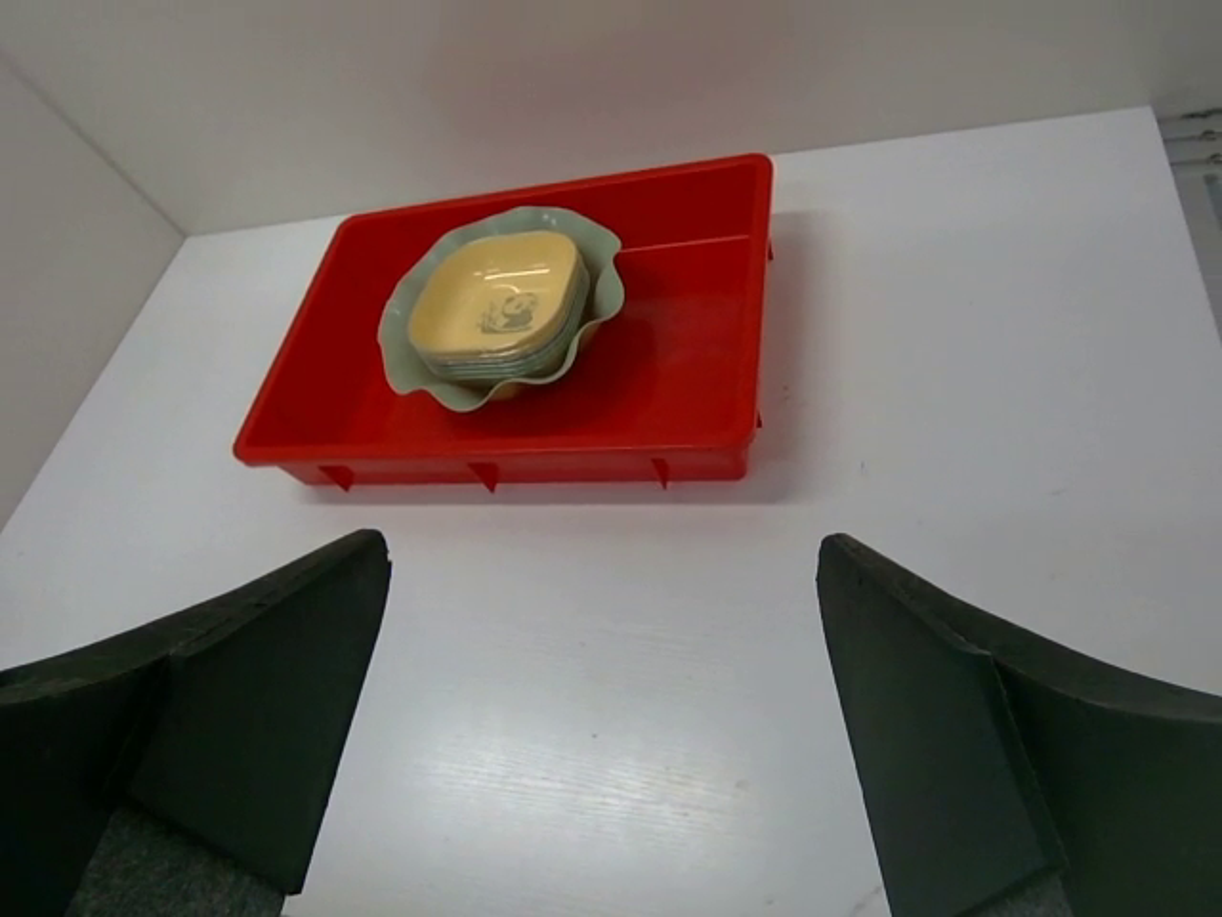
- I'd like the distance from the camera to the red plastic bin.
1) 115.0 centimetres
2) 60.9 centimetres
- 2
- How wide is the pale green scalloped dish, so I know how far to open the claw?
1) 21.3 centimetres
2) 36.2 centimetres
3) 61.8 centimetres
4) 12.5 centimetres
- 1
